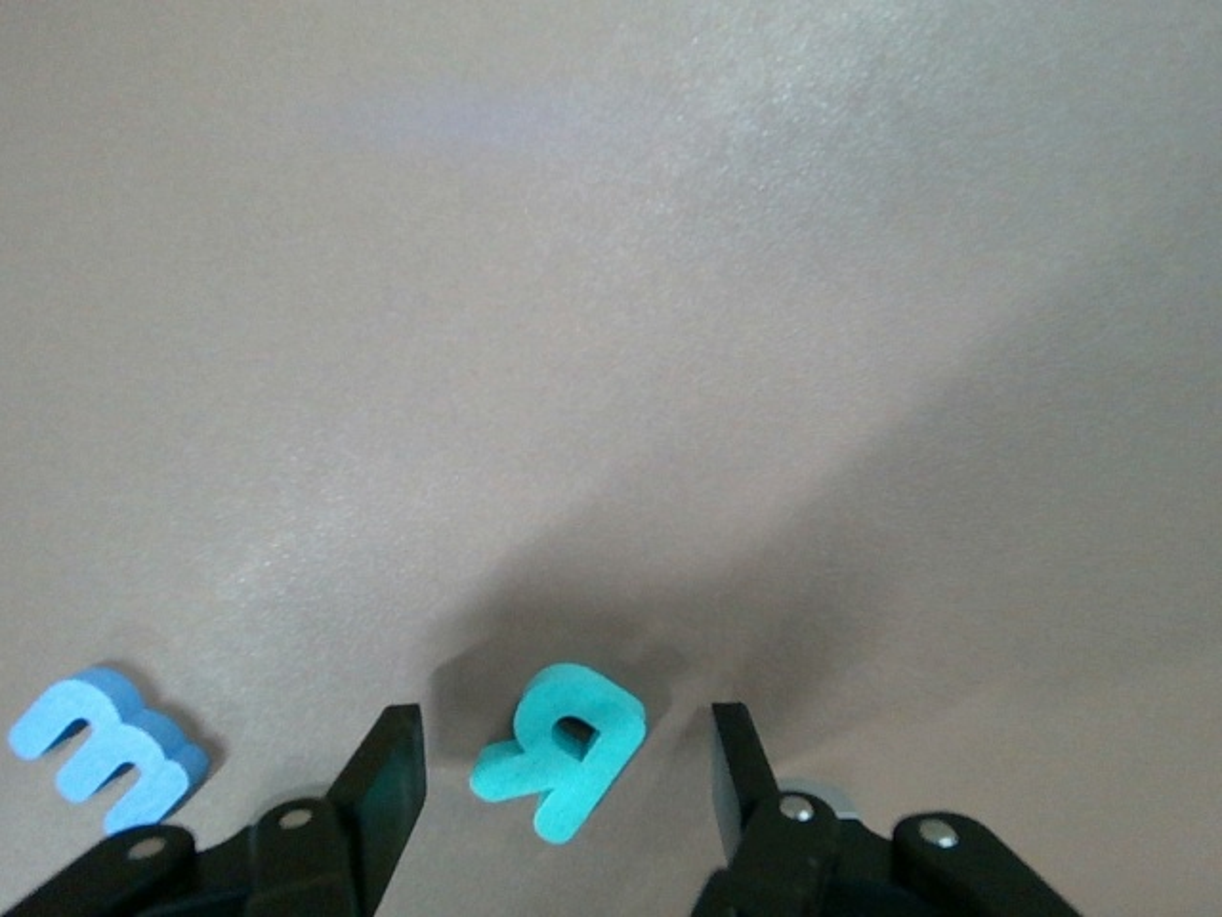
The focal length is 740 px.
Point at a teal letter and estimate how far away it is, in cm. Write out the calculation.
Pixel: (560, 749)
Edge pixels: (529, 795), (608, 678)
Apparent size = √((608 − 529)² + (795 − 678)²) = 141 px
Actual size ≈ 2.9 cm
Distance = focal length × actual size ÷ apparent size = 740 × 2.9 ÷ 141 = 15.2 cm
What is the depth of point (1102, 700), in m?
0.155
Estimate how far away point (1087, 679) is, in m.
0.155
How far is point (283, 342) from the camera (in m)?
0.156
